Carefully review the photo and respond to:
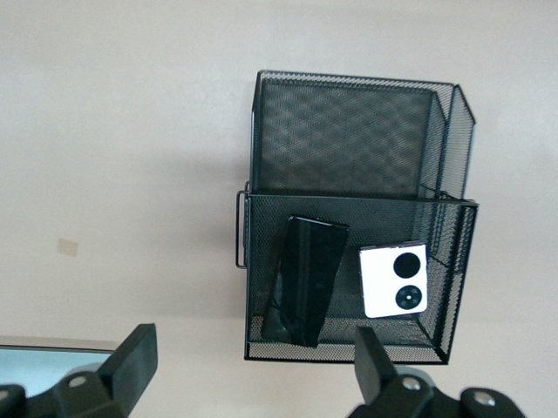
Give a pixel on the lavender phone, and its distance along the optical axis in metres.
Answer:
(394, 278), 0.387 metres

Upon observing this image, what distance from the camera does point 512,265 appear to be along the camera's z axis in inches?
21.47

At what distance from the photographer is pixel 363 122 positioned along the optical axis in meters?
0.482

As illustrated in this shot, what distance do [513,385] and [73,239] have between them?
0.785 meters

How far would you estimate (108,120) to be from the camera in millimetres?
472

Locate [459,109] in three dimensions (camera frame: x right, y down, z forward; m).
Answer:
(0.213, -0.121, 0.399)

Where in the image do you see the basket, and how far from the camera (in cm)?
[349,131], 48.5 cm

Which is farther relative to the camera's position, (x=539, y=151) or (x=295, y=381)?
(x=295, y=381)

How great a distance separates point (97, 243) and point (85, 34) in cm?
29.4

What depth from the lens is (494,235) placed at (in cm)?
53.3

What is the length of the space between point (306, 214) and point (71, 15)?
40.7 centimetres

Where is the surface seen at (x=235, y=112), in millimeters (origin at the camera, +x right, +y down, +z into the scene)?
(-64, -138, 475)

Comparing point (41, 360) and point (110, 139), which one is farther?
point (41, 360)

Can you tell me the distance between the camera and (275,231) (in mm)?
385

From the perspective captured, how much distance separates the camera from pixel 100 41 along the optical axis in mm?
449

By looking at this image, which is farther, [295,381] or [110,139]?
[295,381]

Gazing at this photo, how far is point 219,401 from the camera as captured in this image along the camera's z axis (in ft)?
1.919

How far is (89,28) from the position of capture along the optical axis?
44.5cm

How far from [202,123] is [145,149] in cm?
9.2
